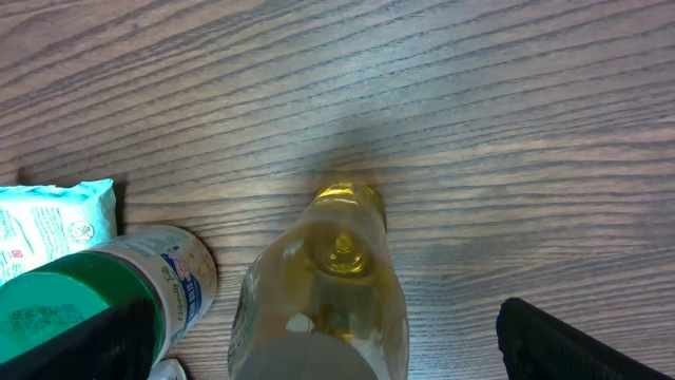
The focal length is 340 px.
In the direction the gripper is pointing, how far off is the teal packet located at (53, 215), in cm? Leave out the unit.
9.4
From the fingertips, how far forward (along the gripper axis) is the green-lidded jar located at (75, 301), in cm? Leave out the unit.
3.0
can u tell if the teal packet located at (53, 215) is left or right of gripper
left
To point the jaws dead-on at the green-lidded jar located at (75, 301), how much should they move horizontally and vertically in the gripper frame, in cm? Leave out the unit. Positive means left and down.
[+10.2, +2.4]
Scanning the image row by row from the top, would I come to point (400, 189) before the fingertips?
yes
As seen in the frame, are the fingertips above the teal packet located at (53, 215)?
no
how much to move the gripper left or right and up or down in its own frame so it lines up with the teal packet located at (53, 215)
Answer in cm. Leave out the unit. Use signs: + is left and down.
[+15.9, +2.2]
